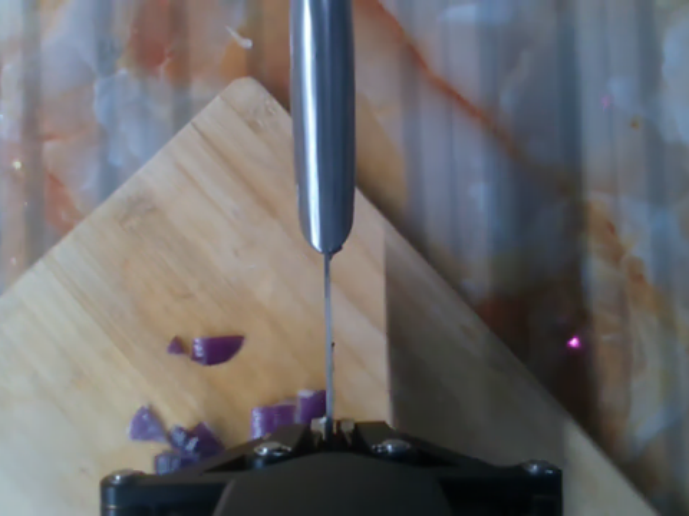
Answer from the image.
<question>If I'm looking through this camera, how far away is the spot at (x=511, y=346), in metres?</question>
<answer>The spot at (x=511, y=346) sits about 0.33 m away.</answer>
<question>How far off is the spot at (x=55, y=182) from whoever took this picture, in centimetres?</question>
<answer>34 cm or so.</answer>
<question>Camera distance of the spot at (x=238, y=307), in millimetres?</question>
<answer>Roughly 317 mm from the viewpoint.</answer>
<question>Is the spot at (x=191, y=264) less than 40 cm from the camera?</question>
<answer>yes</answer>
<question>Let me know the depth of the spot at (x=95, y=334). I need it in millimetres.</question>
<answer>319 mm, roughly.</answer>
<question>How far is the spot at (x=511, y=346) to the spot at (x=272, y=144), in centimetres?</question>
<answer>They're about 16 cm apart.</answer>
